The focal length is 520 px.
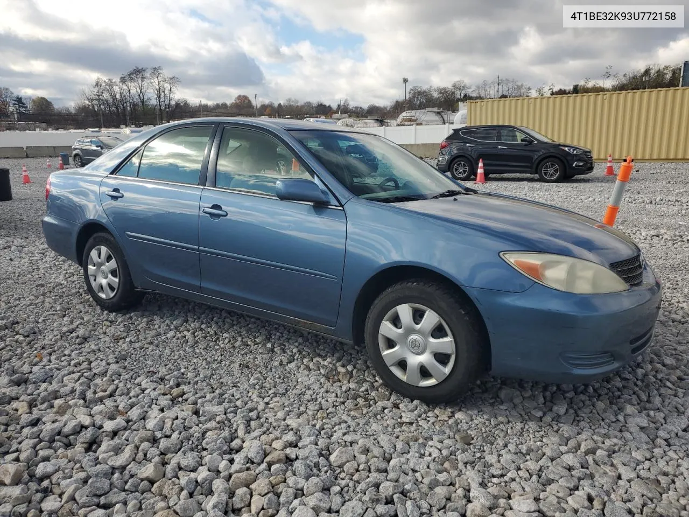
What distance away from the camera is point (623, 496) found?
7.18 feet

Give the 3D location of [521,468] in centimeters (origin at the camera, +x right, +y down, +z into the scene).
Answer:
(81, 96, 239)

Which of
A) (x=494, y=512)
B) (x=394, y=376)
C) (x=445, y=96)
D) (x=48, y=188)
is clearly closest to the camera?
(x=494, y=512)

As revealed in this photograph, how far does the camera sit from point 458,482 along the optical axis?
2.28m

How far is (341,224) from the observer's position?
9.90 feet

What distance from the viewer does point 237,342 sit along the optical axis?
12.4 feet

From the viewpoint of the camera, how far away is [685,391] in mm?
3080

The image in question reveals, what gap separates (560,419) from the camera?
281cm

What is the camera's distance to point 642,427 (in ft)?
8.91

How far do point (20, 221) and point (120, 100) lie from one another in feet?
198

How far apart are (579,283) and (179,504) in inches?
81.8

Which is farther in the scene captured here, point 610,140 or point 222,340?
point 610,140

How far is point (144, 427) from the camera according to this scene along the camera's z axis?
106 inches

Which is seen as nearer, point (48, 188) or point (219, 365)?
point (219, 365)

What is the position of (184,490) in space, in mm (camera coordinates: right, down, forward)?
(-678, 984, 2217)

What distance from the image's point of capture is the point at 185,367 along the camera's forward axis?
3396 mm

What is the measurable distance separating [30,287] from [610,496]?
16.8 feet

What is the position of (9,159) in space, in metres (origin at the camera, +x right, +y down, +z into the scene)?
(-18.72, -5.56, 29.28)

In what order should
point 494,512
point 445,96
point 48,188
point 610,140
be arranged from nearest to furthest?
point 494,512 → point 48,188 → point 610,140 → point 445,96

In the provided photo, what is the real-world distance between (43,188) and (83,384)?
13048mm

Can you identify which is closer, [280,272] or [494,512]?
[494,512]

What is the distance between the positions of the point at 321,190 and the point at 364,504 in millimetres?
1721

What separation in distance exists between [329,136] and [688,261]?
4514 millimetres
